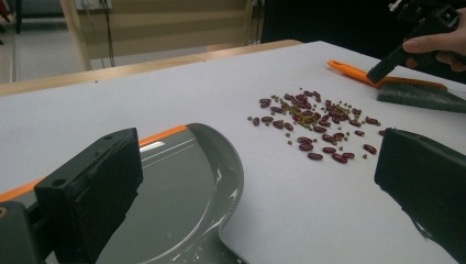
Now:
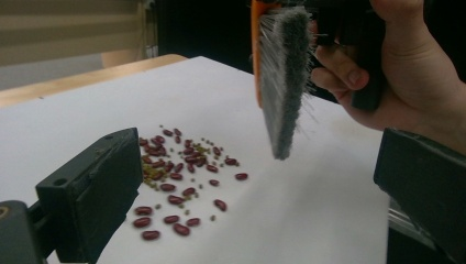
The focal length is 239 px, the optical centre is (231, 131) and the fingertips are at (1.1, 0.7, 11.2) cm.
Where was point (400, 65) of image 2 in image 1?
out of view
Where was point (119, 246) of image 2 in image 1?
[291, 159]
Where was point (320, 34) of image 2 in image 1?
out of view
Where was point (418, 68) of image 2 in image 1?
out of view
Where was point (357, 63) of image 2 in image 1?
out of view
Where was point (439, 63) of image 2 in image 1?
out of view
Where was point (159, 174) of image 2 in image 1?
[310, 120]
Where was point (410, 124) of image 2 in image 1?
out of view
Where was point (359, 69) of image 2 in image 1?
out of view
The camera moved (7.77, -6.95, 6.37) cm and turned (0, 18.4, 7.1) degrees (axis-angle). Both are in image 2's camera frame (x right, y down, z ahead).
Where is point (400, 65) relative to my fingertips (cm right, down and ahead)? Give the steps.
Same point in image 1: out of view, so can't triangulate
Depth by eye ~ 17.7 cm
Right of the camera ~ 12.7 cm
Down from the camera ~ -4.9 cm
From the fingertips = (right, down, depth) - fingertips = (12.7, -4.9, 17.7) - (1.1, 0.7, 11.2) = (11.6, -5.6, 6.5) cm
Between the fingers? no
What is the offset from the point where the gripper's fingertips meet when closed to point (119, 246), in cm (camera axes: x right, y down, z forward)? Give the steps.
Same point in image 1: (291, 159)
Lens distortion: small
With the camera's turn undone = (291, 159) rotated by (0, -18.4, -7.1) degrees = (216, 155)
Shift in x = 216 - 119 = 97 px
Pixels from centre = 216 - 231 = -15 px
Depth = (focal length * move right - pixels from centre * move ahead) / shift = (239 * 7.77 - (-15) * 6.37) / 97 = (1857.03 - (-95.55)) / 97 = 1952.58 / 97 = 20.1 cm
Right of the camera ~ -9.6 cm
Down from the camera ~ 9.9 cm
From the fingertips = (right, down, depth) - fingertips = (-9.6, 9.9, 20.1) - (1.1, 0.7, 11.2) = (-10.7, 9.2, 8.9) cm
Between the fingers? no
